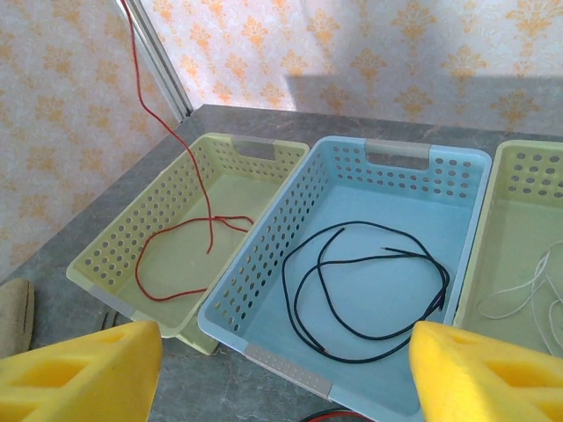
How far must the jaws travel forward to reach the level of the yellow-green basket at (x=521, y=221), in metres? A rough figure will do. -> 0.28
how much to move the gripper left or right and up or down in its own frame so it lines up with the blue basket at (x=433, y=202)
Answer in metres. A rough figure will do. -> right: 0.19, down: 0.12
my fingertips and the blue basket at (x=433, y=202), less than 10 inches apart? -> no
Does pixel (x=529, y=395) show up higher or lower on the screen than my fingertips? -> lower
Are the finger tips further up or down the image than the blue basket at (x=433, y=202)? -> down
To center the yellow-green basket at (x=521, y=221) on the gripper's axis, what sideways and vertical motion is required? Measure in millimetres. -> right: 271, down: 113
